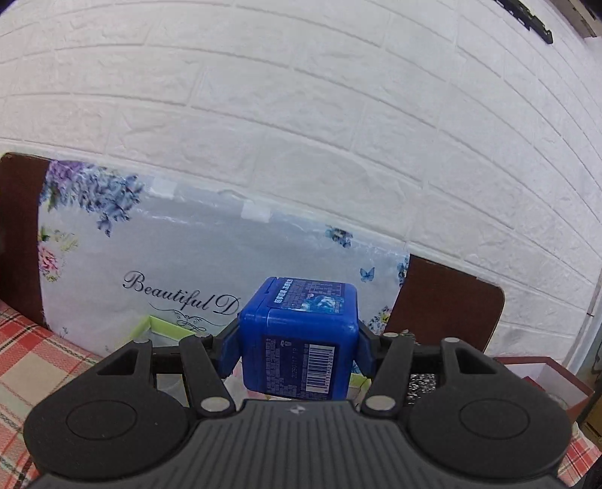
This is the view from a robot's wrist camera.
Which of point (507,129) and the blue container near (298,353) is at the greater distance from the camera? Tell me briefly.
Point (507,129), I'd say.
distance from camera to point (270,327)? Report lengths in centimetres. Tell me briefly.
11.7 cm from the camera.
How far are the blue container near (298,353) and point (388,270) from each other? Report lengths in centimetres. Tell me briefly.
Around 22.4 cm, point to point.
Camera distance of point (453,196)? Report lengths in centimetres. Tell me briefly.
Maybe 32.6 cm.
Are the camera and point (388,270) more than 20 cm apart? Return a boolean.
True
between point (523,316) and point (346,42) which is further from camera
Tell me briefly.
Looks like point (523,316).
